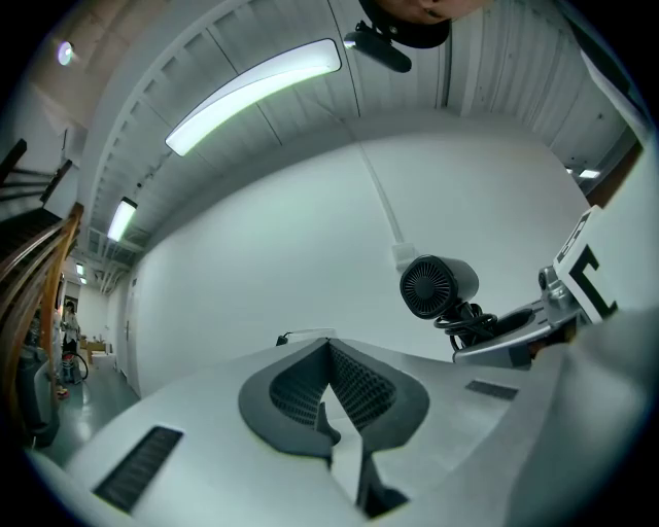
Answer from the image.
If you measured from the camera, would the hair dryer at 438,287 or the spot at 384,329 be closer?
hair dryer at 438,287

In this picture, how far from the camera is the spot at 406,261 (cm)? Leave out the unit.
53.5

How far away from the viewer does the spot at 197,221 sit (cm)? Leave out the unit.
109.8

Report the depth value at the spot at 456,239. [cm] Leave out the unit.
53.5

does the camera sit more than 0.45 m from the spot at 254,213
Yes.

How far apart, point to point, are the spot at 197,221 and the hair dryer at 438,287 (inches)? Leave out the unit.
64.7

